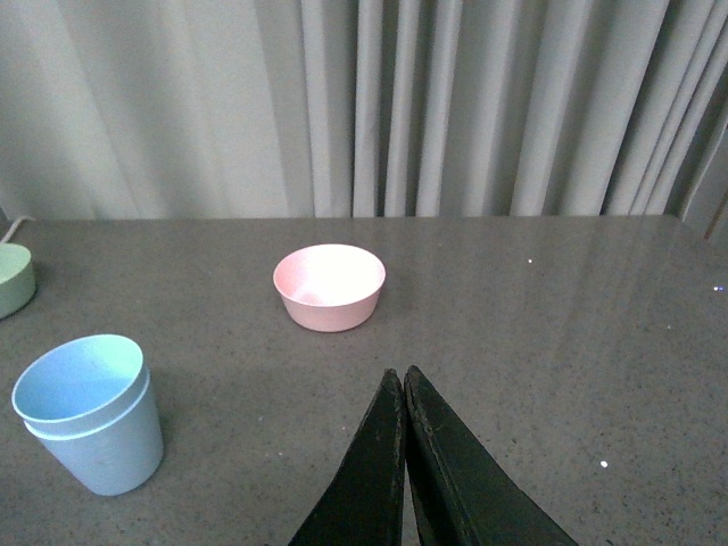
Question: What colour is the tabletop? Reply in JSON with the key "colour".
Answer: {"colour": "grey"}

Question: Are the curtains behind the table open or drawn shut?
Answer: The curtains are drawn shut.

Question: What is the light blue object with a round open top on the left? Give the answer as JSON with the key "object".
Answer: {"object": "cup"}

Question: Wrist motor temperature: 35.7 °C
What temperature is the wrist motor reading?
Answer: The wrist motor is reading 35.7 °C.

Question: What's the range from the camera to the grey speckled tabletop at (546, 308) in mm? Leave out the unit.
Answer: 517

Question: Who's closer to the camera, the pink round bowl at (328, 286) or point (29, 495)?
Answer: point (29, 495)

